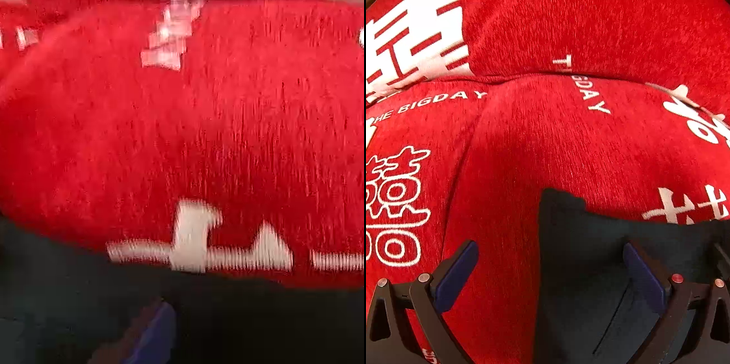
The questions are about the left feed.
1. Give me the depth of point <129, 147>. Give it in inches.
Roughly 9.9 inches.
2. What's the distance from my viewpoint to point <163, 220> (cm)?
Roughly 21.4 centimetres.
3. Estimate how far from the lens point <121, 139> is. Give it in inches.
Roughly 10.2 inches.
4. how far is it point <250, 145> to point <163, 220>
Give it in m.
Roughly 0.071 metres.
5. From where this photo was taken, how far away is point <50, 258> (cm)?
Roughly 17.4 centimetres.
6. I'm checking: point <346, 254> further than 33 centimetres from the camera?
No.
